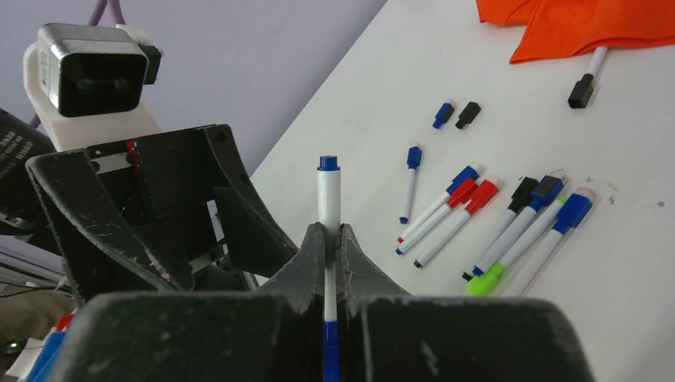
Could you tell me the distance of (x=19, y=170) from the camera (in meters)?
0.209

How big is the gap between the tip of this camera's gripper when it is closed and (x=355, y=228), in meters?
0.291

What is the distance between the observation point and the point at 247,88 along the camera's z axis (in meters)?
0.763

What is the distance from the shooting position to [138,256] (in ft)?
0.515

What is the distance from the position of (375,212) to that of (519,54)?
24.9cm

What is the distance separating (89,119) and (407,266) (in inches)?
11.34

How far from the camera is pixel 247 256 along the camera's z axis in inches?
8.90

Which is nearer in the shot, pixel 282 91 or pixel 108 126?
pixel 108 126

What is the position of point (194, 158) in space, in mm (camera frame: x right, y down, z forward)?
(-92, -22, 224)

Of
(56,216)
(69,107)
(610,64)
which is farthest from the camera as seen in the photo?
(610,64)

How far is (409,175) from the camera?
1.351 feet

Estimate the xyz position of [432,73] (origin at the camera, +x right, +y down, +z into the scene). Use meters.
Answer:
(0.144, -0.176, 0.509)

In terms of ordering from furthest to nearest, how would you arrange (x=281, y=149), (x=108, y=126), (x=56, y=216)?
(x=281, y=149) > (x=108, y=126) > (x=56, y=216)

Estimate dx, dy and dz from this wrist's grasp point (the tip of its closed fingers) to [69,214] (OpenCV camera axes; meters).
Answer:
(-0.118, -0.007, 0.004)

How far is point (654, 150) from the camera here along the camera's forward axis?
0.822 ft

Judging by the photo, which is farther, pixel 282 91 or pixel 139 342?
pixel 282 91

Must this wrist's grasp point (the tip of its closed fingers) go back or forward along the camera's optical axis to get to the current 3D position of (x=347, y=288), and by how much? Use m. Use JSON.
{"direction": "back", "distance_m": 0.070}

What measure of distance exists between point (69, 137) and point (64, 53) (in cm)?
4.7

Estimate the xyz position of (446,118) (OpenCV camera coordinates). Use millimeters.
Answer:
(137, -92, 425)

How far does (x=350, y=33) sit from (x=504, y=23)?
1.509ft

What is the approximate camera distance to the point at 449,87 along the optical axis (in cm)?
46.1

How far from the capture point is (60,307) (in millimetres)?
1073

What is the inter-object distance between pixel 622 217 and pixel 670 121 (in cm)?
8.6

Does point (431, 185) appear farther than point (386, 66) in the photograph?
No

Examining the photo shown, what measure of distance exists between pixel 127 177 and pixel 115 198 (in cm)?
1.4

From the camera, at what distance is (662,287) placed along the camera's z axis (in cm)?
20.8

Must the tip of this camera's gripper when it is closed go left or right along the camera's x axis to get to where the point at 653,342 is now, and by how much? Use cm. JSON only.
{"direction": "right", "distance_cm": 18.5}
